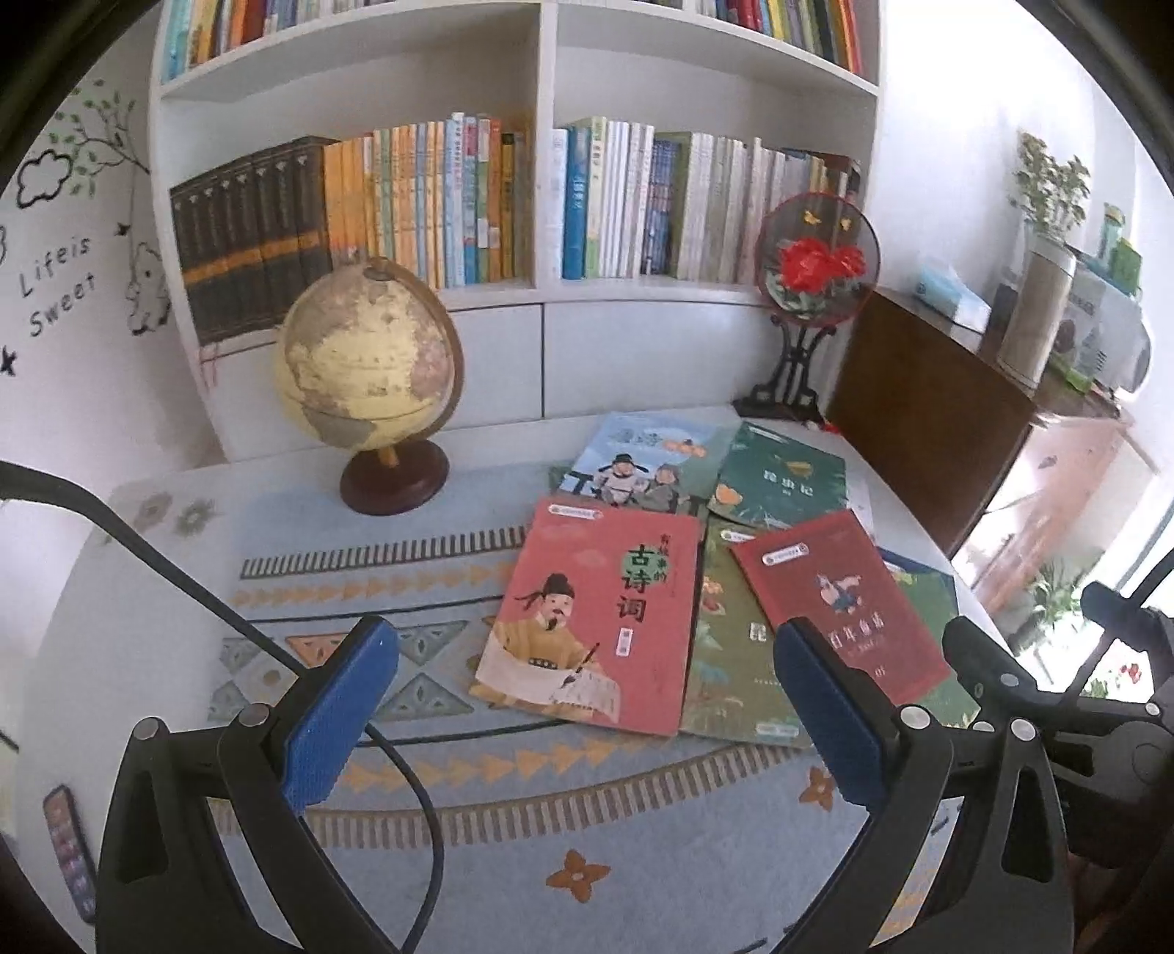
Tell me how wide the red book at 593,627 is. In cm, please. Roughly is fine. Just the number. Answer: 16
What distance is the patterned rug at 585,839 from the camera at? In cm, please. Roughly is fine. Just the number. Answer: 24
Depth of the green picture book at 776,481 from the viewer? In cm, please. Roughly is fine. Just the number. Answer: 51
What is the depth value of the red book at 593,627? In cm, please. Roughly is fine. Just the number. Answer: 37
